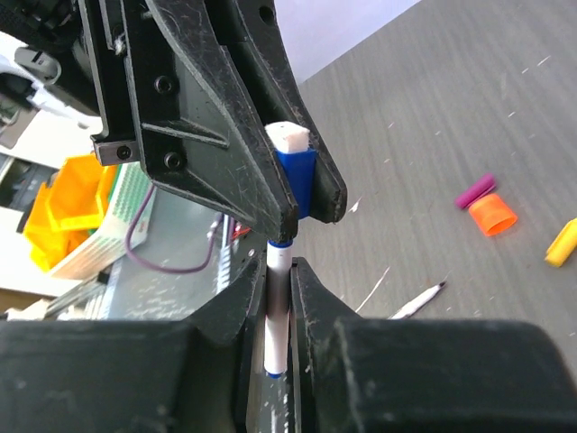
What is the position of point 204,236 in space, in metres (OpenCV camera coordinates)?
(-0.139, 0.029, 0.623)

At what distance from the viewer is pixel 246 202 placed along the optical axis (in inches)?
4.57

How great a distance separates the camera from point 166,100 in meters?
0.14

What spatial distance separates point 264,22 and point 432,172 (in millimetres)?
310

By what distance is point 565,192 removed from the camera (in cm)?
29.5

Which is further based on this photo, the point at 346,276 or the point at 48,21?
the point at 346,276

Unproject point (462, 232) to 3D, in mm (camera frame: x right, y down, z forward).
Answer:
(170, 11, 336)

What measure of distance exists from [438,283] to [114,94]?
30.3 centimetres

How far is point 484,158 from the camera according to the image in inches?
13.98

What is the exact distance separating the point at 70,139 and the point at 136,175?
116.16 inches

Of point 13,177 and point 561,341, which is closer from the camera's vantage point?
point 561,341

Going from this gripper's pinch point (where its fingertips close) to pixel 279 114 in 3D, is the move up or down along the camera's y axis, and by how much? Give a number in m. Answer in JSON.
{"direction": "up", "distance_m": 0.054}

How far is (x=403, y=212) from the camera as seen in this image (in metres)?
0.39

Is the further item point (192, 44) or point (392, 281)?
point (392, 281)

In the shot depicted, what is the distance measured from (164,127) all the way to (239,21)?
4.8 centimetres

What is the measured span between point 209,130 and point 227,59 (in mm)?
24

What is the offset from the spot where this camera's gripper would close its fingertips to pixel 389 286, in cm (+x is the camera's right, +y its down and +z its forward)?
(10.9, 4.9, 21.0)

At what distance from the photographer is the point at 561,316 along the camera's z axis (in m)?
0.26

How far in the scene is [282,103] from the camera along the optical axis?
0.389 ft

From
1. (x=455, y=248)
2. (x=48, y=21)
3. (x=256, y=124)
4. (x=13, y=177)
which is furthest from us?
(x=13, y=177)

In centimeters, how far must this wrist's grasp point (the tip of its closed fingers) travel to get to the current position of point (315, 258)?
29.5

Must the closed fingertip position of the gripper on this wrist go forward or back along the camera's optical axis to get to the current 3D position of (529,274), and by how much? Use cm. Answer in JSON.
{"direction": "forward", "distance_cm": 13.5}

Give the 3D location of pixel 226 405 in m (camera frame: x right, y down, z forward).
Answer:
(-0.009, 0.030, 0.057)

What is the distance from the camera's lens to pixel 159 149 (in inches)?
5.66

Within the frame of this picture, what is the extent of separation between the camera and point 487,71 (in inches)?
15.76

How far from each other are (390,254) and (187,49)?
314 millimetres

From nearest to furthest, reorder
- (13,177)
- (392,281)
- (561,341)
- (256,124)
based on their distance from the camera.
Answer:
(256,124)
(561,341)
(392,281)
(13,177)
